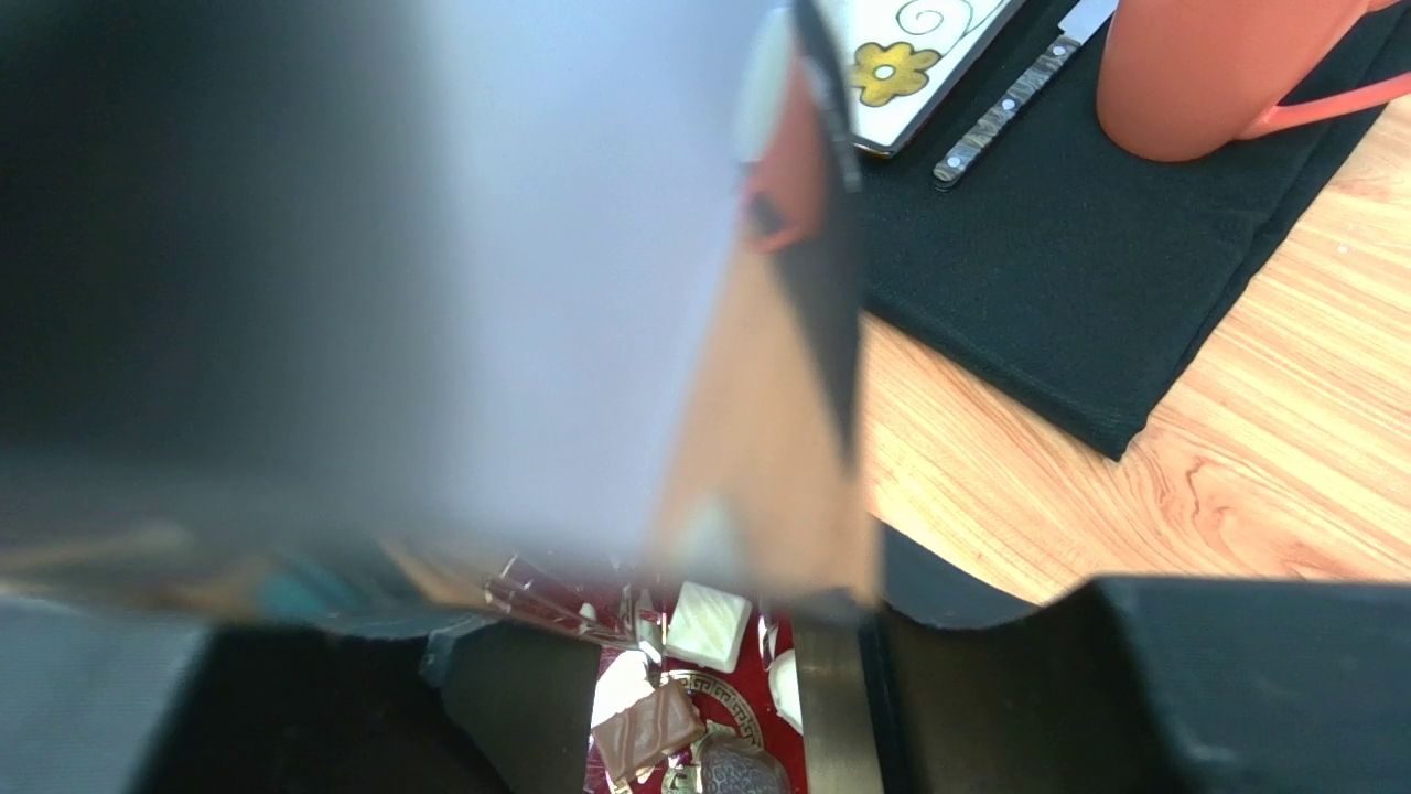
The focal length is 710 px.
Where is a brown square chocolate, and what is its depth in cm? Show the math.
Pixel: (658, 726)
Endpoints: (602, 760), (692, 704)
Size in the image = sqrt((692 - 602)^2 + (760 - 704)^2) = 106 px
Actual size ≈ 3.4 cm
Distance from the camera = focal length * actual size / size in the image = 710 * 3.4 / 106 = 22.8 cm
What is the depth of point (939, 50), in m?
0.351
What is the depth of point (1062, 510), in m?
0.269
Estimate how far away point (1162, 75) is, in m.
0.290
